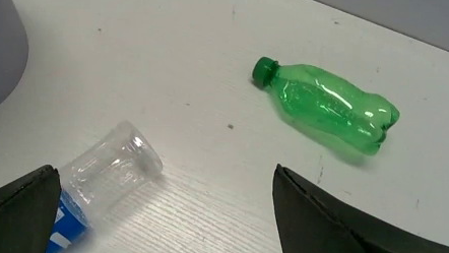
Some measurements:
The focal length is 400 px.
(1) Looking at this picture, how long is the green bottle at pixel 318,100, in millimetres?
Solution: 154 mm.
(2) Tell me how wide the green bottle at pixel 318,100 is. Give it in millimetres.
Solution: 61 mm.
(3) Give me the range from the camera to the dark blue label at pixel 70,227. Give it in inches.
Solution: 14.2 in.
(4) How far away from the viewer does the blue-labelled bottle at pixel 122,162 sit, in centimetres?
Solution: 43.6 cm.
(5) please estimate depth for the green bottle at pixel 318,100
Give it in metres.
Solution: 0.423 m.
